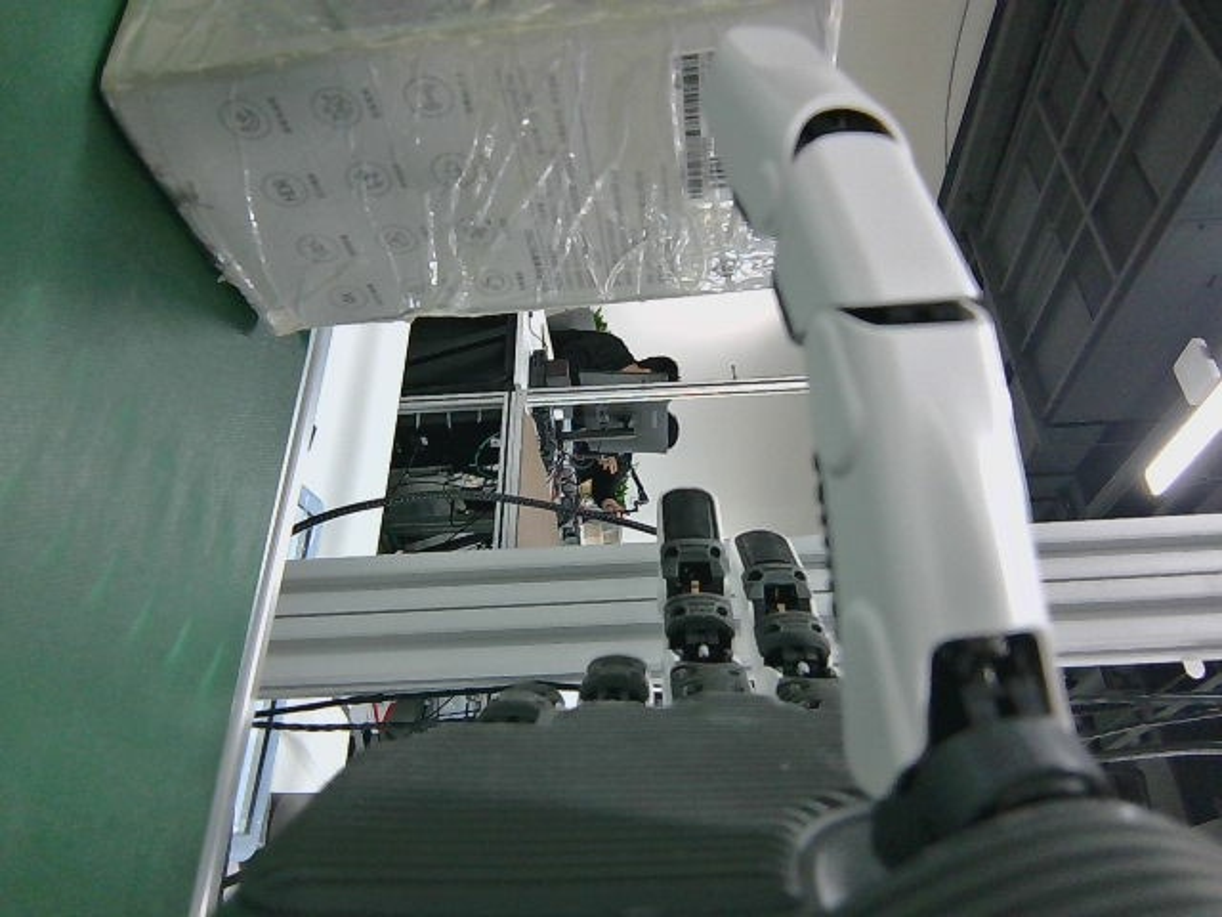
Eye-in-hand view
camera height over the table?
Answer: approximately 11.7 cm
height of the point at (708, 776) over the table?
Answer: approximately 12.1 cm
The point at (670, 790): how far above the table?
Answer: approximately 11.7 cm
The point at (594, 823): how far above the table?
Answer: approximately 11.0 cm
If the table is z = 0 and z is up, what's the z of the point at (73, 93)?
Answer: approximately 0.0 cm
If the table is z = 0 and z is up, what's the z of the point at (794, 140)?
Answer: approximately 13.5 cm
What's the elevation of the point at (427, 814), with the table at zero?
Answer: approximately 9.5 cm
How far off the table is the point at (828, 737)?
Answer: approximately 13.4 cm
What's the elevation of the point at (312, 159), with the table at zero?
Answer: approximately 4.2 cm
